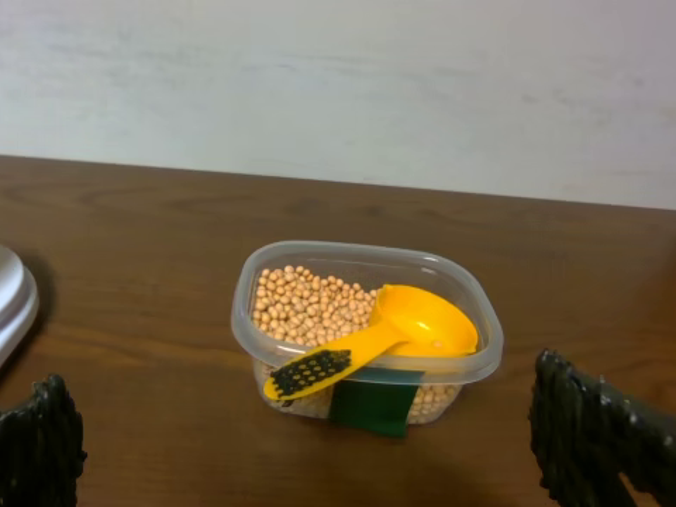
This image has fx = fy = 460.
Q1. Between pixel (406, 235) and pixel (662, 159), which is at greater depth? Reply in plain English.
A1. Checking pixel (406, 235) against pixel (662, 159), the farther from the camera turns out to be pixel (662, 159).

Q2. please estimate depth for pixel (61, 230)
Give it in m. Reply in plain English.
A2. Looking through the camera, pixel (61, 230) is about 0.432 m away.

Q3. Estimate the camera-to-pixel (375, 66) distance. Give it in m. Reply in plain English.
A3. The camera sees pixel (375, 66) at a depth of 0.554 m.

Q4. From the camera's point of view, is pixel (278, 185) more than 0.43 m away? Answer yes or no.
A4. yes

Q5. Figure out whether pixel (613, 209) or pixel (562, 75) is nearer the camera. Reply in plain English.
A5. Weighing pixel (562, 75) against pixel (613, 209) for camera distance, the nearer is pixel (562, 75).

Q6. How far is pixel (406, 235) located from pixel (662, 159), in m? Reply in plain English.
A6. The Euclidean distance from pixel (406, 235) to pixel (662, 159) measures 0.391 m.

